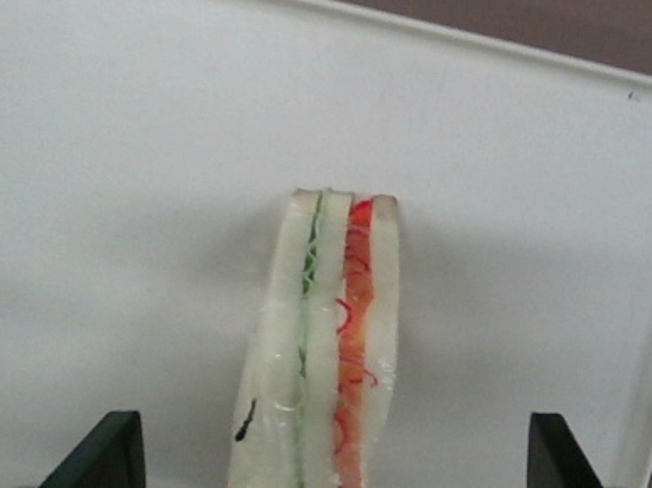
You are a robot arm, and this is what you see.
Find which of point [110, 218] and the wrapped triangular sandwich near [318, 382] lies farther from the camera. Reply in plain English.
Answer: The more distant is point [110, 218].
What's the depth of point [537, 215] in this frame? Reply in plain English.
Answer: I'd say 30.0 cm.
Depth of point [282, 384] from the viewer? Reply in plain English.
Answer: Roughly 23.8 cm from the viewpoint.
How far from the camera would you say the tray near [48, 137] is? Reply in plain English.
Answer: Around 28.1 cm.
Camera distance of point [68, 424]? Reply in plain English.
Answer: Somewhere near 30.8 cm.
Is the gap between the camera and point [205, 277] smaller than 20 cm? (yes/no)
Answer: No
